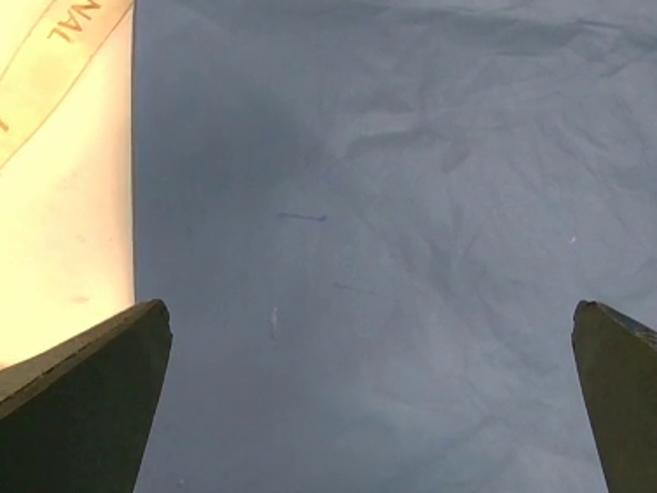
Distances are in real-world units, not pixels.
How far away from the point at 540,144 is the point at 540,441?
14.1 cm

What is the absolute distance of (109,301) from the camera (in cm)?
32.6

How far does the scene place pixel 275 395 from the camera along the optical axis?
325 millimetres

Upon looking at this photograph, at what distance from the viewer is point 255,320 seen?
31.6 centimetres

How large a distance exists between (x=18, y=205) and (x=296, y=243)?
130 mm

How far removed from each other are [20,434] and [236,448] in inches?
10.01

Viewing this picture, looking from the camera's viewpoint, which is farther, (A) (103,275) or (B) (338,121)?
(A) (103,275)

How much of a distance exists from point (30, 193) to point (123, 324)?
21.8 cm

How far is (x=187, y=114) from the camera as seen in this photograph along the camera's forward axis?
299 mm

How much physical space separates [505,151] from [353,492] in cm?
17.9

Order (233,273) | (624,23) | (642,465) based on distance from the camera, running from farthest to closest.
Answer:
1. (233,273)
2. (624,23)
3. (642,465)

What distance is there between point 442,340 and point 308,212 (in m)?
0.085

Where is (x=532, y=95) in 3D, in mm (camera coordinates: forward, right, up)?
(281, 85, 64)

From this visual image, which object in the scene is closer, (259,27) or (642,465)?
(642,465)

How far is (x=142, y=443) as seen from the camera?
135 mm

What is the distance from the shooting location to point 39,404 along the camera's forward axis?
9.5 cm

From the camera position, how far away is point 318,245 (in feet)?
1.002

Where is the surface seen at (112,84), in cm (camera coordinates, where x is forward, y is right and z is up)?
(30.3, -9.5, 7.1)

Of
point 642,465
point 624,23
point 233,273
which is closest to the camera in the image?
point 642,465

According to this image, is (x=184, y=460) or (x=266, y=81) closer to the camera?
(x=266, y=81)

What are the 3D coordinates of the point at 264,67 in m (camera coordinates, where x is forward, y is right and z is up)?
(0.290, -0.028, 0.076)

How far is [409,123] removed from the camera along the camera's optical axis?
28.9 cm

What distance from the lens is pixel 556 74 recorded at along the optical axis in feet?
0.912
